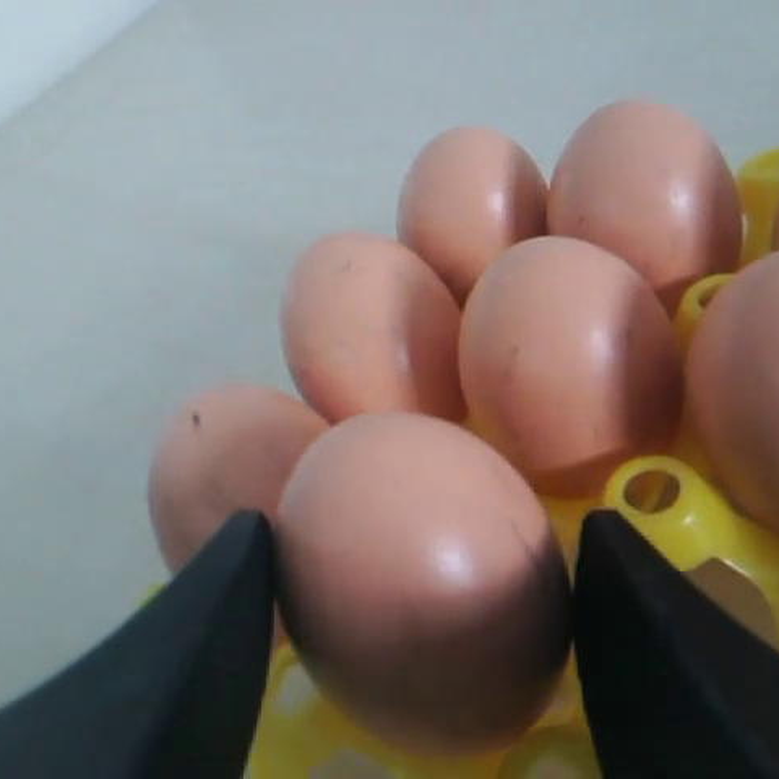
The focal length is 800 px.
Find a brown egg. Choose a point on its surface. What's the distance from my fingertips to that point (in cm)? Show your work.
Where the fingertips would meet: at (426, 567), depth ≈ 12.0 cm
Brown egg: at (424, 583), depth ≈ 9.7 cm
Ahead = object depth − fingertip depth = 9.7 − 12.0 = -2.3 cm
Right of the fingertips ≈ 0.0 cm
Down from the fingertips ≈ -0.4 cm
Total distance = √(ahead² + right² + down²) = √((-2.3)² + 0.0² + (-0.4)²) = 2.3 cm
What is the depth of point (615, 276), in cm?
14.6
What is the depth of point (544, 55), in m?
0.373
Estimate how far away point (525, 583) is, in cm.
10.1
